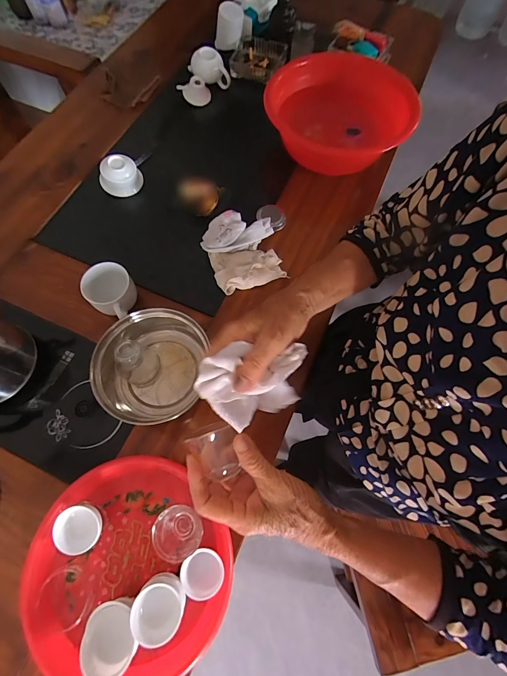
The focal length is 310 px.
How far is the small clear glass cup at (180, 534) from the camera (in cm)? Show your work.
Edges: (177, 504), (177, 564)
Actual span ≈ 8.0 cm
Span in pixels = 564 - 504 = 60 px
Distance from the camera = focal length * actual span / span in pixels = 310 * 8.0 / 60 = 41.3 cm
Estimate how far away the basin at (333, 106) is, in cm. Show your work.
Edges: (264, 109), (421, 109)
Actual span ≈ 34.6 cm
Span in pixels = 421 - 264 = 157 px
Distance from the camera = focal length * actual span / span in pixels = 310 * 34.6 / 157 = 68.3 cm
